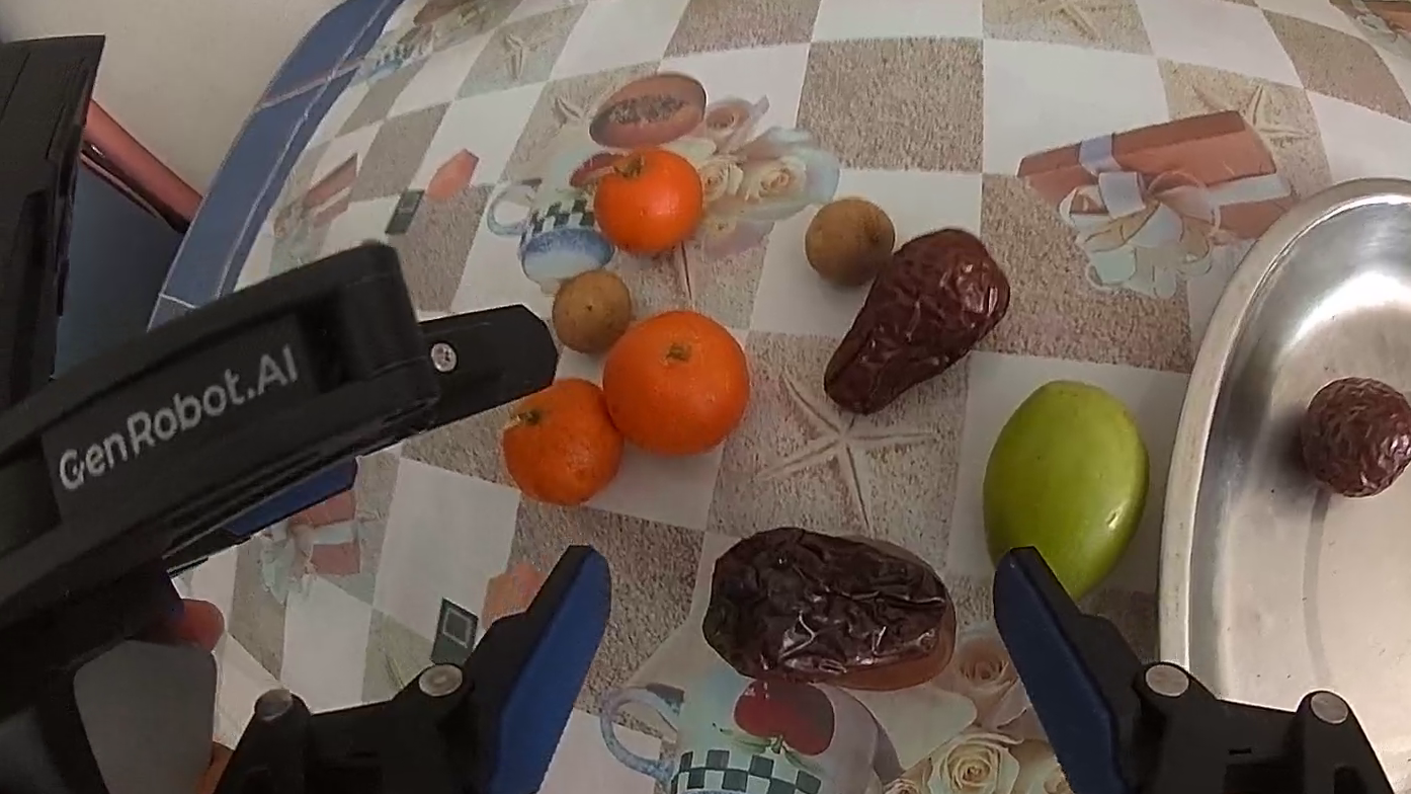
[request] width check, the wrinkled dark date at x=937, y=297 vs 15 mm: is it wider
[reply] Yes
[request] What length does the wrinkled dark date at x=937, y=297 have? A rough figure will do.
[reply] 54 mm
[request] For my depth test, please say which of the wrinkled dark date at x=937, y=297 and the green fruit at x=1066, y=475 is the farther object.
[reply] The wrinkled dark date
